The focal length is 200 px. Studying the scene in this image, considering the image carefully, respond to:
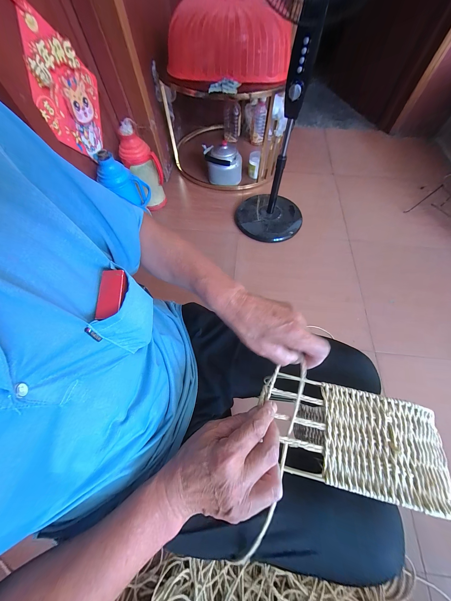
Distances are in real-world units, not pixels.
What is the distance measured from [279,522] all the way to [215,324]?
0.927 feet

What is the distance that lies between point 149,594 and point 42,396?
2.444ft

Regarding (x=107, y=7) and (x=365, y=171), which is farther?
(x=365, y=171)

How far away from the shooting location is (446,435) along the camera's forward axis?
69.0 centimetres

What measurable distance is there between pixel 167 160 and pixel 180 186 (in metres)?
0.155

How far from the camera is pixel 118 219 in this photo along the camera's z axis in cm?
28.0

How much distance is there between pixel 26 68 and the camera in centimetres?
57.4

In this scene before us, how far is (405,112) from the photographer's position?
1666mm

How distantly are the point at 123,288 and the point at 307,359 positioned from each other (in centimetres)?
25.7

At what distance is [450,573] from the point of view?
529 mm

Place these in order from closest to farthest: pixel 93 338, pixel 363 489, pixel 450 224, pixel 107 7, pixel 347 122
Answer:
pixel 93 338 < pixel 363 489 < pixel 107 7 < pixel 450 224 < pixel 347 122

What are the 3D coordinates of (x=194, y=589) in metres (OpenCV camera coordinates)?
(-0.074, 0.696, 0.479)

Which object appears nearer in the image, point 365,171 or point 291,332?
point 291,332

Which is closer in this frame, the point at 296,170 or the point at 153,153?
the point at 153,153

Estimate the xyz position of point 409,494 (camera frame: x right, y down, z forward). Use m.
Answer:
(0.211, 0.223, 0.229)

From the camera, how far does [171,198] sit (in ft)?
4.365

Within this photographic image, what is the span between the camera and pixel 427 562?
1.768 ft

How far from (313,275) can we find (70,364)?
3.246 ft

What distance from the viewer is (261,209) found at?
3.727 feet

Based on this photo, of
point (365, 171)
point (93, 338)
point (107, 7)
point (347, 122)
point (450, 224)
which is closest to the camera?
point (93, 338)

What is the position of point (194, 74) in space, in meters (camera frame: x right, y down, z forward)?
(-0.131, -0.967, 0.849)

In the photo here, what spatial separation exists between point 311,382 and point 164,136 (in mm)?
1428

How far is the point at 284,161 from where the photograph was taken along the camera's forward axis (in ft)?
2.871
